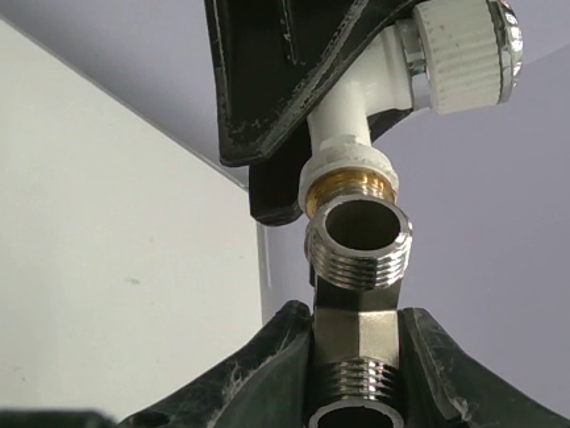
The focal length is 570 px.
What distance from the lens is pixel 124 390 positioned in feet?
2.172

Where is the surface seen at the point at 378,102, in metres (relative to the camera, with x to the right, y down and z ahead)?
(0.031, -0.036, 0.185)

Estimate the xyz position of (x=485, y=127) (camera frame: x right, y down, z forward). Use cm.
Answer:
(31.3, -13.7, 86.2)

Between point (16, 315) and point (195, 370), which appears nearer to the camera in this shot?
point (16, 315)

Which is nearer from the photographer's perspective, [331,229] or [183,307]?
[331,229]

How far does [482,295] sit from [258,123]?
2.190 ft

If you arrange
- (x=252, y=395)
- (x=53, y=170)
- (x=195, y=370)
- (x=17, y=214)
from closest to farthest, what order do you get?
(x=252, y=395)
(x=17, y=214)
(x=53, y=170)
(x=195, y=370)

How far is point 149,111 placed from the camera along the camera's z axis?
0.918 m

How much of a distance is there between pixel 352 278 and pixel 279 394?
0.120ft

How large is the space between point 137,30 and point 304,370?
2.484 feet

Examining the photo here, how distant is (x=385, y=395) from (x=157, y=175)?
79.1 centimetres

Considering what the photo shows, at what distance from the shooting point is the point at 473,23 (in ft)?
0.560

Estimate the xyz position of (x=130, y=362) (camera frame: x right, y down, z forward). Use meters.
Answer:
(-0.177, 0.174, 0.685)

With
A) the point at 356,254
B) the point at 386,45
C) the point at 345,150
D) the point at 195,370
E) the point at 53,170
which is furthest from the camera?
the point at 195,370

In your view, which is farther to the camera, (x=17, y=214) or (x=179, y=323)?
(x=179, y=323)

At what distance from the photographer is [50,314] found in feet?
2.050

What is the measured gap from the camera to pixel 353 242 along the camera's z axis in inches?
4.93

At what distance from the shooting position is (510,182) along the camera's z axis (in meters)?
0.799

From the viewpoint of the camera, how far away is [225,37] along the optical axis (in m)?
0.188

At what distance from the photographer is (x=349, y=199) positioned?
123 millimetres

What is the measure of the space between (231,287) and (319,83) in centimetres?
75.7

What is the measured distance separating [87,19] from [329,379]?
2.515ft

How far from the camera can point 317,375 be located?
112 mm
